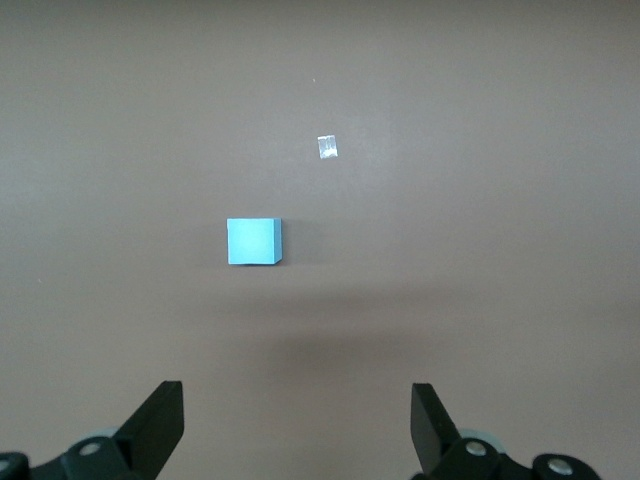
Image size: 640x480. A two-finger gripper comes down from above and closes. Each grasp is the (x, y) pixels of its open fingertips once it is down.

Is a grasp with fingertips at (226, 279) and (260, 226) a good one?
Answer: No

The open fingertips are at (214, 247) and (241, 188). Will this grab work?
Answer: No

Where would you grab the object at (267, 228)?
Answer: [[254, 211], [261, 267]]

